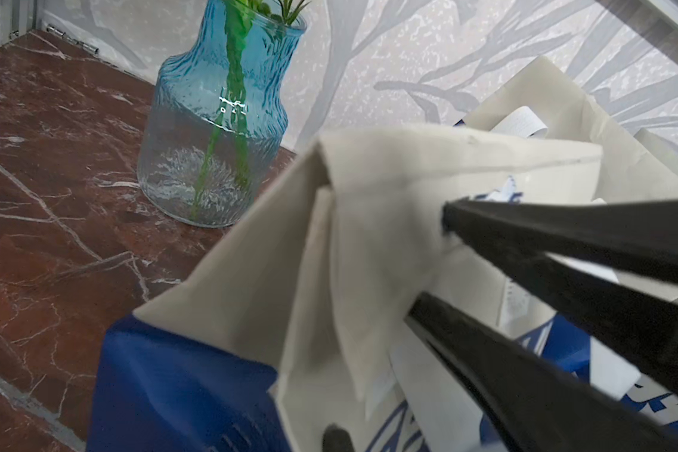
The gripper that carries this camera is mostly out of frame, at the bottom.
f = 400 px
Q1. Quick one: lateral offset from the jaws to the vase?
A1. Left by 90 mm.

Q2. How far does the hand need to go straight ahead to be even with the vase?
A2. 277 mm.

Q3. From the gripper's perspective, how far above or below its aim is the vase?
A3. Up by 7 mm.

